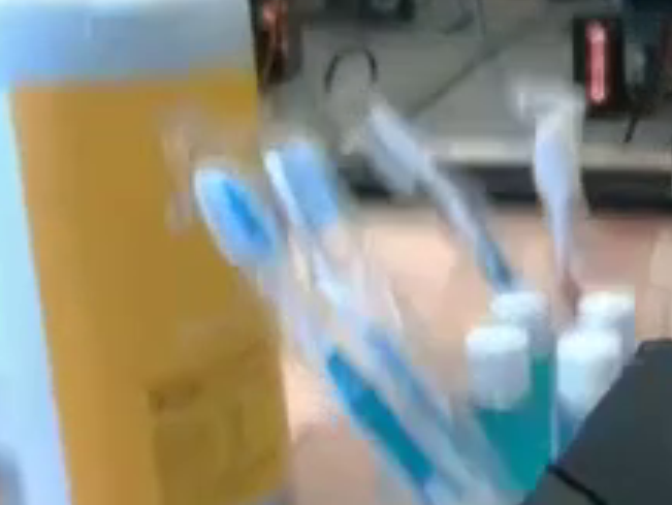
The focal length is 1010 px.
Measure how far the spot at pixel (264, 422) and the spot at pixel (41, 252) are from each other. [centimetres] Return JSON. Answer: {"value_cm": 11.2}
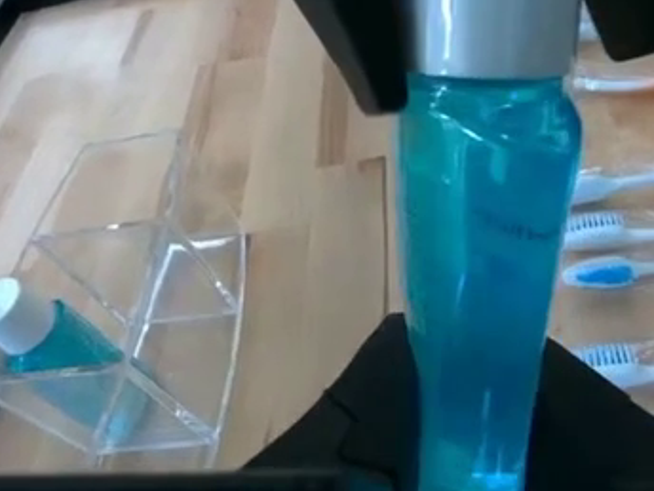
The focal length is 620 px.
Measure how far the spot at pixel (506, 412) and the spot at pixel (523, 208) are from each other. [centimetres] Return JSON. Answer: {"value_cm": 2.9}
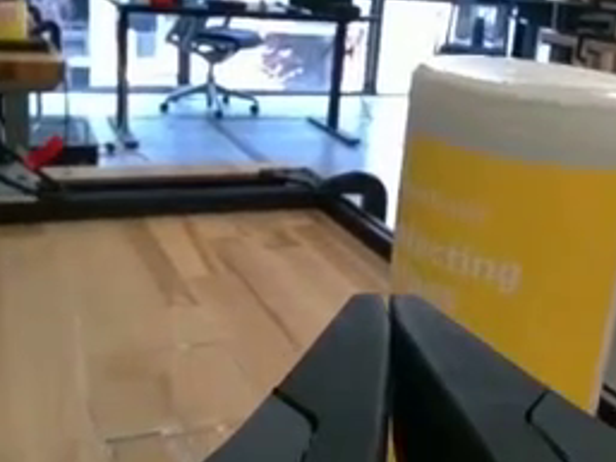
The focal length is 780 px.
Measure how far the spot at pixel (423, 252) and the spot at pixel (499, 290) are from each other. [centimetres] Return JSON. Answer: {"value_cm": 3.7}
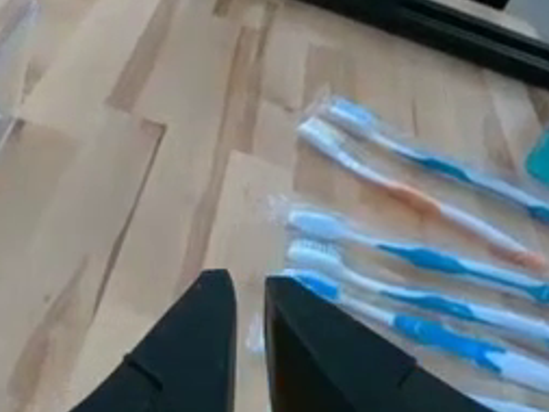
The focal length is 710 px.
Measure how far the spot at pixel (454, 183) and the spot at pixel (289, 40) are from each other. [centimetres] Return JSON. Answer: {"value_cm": 19.5}
